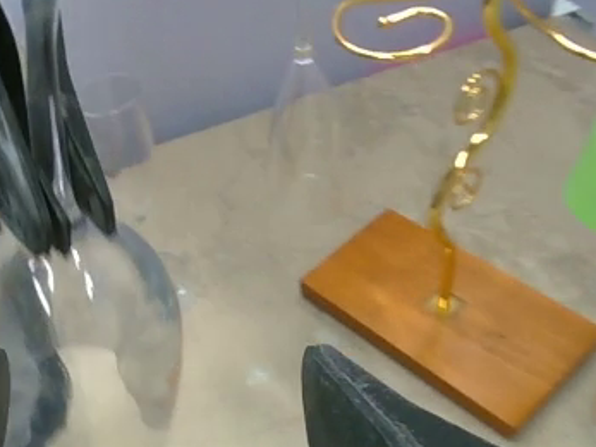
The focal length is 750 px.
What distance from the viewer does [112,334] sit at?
197 millimetres

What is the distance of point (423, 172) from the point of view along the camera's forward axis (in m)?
0.786

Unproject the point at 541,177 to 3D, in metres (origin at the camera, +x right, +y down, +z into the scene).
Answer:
(0.229, -0.042, 0.775)

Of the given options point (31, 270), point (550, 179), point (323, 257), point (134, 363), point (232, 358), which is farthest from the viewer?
point (550, 179)

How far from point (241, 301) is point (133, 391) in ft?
1.538

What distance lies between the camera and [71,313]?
18.8 centimetres

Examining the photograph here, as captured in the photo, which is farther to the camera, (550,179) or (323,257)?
(550,179)

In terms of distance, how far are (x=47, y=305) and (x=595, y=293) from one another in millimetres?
577

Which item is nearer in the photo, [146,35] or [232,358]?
[232,358]

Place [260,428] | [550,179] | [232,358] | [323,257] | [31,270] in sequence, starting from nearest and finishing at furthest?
[31,270] < [260,428] < [232,358] < [323,257] < [550,179]

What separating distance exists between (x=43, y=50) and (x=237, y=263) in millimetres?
535

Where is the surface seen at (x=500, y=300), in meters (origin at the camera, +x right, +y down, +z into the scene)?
(0.161, 0.064, 0.642)

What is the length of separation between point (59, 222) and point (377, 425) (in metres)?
0.111

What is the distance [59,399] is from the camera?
197mm

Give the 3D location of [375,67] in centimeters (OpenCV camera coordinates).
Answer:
(8.4, -18.0, 91.8)

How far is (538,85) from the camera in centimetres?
88.2

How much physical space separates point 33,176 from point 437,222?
0.401 meters

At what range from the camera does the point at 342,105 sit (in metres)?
0.874

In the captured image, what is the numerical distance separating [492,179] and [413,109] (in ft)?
0.442

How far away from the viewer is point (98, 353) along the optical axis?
195mm

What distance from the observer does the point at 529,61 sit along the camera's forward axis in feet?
3.001

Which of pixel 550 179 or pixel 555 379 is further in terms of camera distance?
pixel 550 179

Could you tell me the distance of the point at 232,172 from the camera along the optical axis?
803 mm
